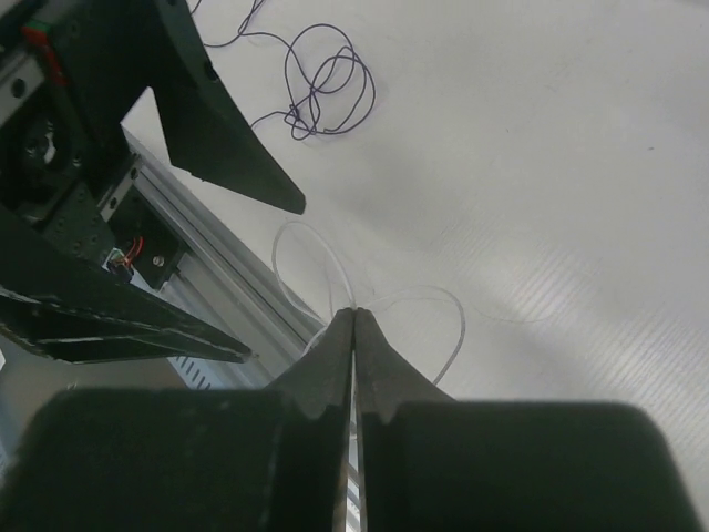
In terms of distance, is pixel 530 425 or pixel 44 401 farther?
pixel 44 401

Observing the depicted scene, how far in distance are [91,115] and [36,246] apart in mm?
62

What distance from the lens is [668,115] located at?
12.12 inches

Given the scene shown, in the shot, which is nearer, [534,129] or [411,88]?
[534,129]

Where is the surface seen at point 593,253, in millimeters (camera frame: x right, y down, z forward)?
(175, -8, 318)

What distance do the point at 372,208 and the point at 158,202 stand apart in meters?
0.293

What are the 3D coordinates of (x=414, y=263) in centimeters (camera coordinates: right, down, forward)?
(5.0, -0.2, 37.6)

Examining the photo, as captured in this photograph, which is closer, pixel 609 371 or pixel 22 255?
pixel 22 255

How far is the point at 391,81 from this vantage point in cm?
40.7

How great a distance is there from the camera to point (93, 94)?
0.529ft

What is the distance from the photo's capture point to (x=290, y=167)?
446 mm

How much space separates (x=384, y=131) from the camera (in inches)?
15.89

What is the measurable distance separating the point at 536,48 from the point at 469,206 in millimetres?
140

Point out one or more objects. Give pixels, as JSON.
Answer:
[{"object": "dark cable", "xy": [327, 89]}]

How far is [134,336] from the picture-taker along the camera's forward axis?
0.168 metres

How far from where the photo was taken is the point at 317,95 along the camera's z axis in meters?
0.442

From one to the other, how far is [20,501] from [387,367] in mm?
69

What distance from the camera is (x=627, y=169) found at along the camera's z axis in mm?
315
